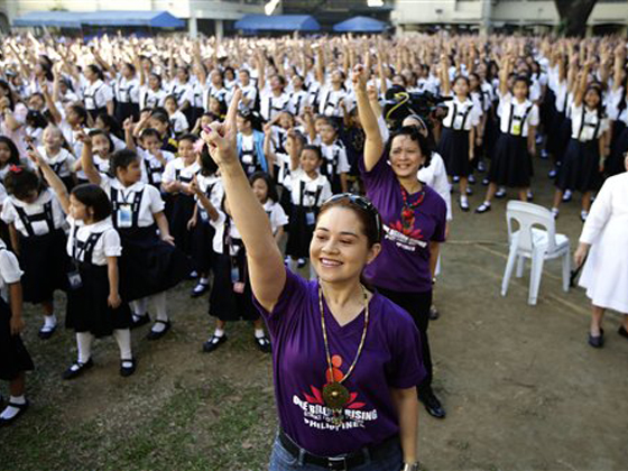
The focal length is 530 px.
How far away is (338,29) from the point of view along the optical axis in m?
36.3

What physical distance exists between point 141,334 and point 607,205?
391 centimetres

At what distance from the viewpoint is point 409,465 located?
183cm

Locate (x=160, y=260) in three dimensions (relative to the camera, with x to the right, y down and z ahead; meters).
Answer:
(-1.23, 0.20, 4.21)

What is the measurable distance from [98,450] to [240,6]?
136 feet

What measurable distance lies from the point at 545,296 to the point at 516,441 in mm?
2195

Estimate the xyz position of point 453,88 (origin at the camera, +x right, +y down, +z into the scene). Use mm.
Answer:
(2074, -2191, 7844)

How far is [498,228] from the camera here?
6.90 m

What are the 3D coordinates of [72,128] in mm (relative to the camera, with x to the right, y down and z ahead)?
(-2840, -1258, 6170)

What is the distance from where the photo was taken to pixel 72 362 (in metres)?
4.10

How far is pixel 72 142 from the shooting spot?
6.45 metres

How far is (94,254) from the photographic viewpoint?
12.1ft

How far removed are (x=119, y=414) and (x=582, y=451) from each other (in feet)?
9.65

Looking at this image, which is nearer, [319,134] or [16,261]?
[16,261]

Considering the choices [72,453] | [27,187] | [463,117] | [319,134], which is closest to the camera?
[72,453]

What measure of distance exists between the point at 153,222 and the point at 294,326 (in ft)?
9.52

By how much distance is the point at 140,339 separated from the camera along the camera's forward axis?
4.46 metres

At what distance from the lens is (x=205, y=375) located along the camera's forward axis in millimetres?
3953

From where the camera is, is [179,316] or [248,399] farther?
[179,316]

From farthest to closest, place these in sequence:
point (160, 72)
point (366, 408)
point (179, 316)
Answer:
point (160, 72) → point (179, 316) → point (366, 408)

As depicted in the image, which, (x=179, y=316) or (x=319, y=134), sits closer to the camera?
(x=179, y=316)

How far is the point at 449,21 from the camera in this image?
116 feet

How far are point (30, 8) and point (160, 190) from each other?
33678 mm
